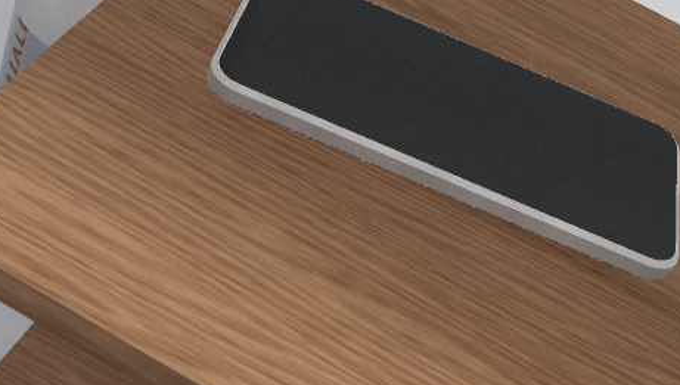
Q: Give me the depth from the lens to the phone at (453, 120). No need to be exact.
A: 0.41m
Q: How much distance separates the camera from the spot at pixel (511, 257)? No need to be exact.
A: 0.38m
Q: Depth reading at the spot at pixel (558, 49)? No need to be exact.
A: 0.48m
